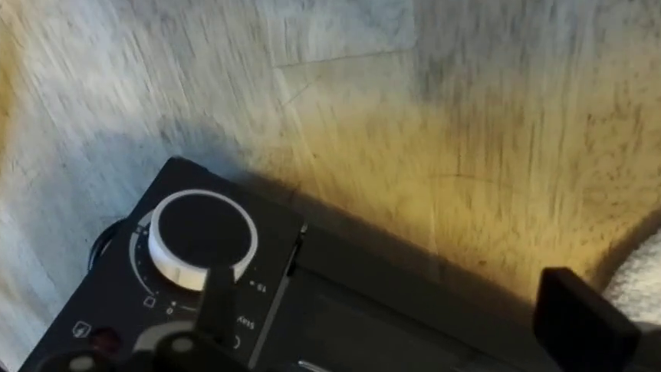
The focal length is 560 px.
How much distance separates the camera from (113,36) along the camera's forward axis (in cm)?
26.7

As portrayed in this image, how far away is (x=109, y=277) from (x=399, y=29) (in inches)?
6.13

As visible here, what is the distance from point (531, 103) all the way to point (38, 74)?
243mm

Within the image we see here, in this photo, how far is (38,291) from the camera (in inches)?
15.38

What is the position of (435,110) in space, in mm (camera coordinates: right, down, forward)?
(46, -33, 258)

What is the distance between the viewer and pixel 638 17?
0.22 meters

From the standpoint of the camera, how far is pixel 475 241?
293mm

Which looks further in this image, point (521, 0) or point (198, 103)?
point (198, 103)

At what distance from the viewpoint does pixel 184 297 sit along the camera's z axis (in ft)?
0.72

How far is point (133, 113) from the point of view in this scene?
0.951ft

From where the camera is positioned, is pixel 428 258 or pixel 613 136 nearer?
pixel 613 136

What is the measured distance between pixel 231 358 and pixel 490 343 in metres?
0.19

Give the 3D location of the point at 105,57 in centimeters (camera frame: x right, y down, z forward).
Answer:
(-11.2, -6.4, 27.5)

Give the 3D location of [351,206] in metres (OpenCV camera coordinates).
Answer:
(0.011, 0.011, 0.295)

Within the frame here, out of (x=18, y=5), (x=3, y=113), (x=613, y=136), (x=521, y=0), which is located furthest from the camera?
(x=3, y=113)

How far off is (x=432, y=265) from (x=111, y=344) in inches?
6.84

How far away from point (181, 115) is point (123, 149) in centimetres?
4.6

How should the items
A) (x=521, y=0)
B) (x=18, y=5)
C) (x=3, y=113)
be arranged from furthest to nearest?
(x=3, y=113) > (x=18, y=5) > (x=521, y=0)

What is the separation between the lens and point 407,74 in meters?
0.25

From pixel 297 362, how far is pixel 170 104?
143 mm

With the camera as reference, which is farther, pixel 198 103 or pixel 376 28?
pixel 198 103

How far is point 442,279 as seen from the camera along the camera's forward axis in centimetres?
31.0

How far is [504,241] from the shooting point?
11.38 inches
